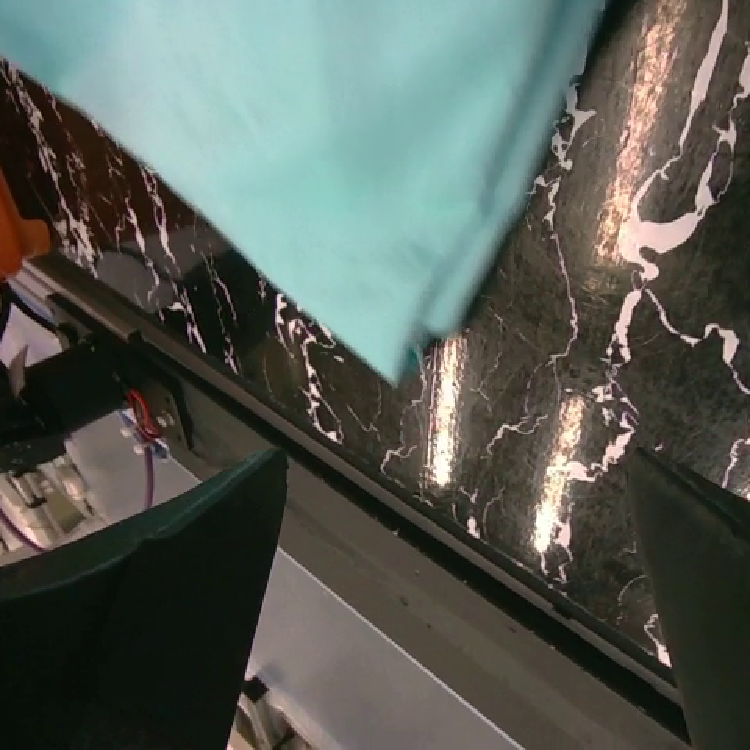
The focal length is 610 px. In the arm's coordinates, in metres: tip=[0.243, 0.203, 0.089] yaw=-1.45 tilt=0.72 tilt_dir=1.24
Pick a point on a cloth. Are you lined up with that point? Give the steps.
Cloth: pixel (357, 139)
Going straight down, the gripper lands at: (609, 334)
Gap right in the image ≈ -0.086 m
Gap up in the image ≈ 0.056 m
Image right, in the arm's axes = (cos(yaw), sin(yaw)) = (cos(-1.45), sin(-1.45)) = (0.121, -0.993)
Image up, in the arm's axes = (-sin(yaw), cos(yaw)) = (0.993, 0.121)
Move = gap right · image right + gap up · image up = -0.086 · (0.121, -0.993) + 0.056 · (0.993, 0.121) = (0.045, 0.092) m
New position = tip + move = (0.243, 0.203) + (0.045, 0.092) = (0.288, 0.295) m
Length of the move = √(0.045² + 0.092²) = 0.102 m
Lined up (within 0.02 m)? 0.102 ≥ 0.02, so no
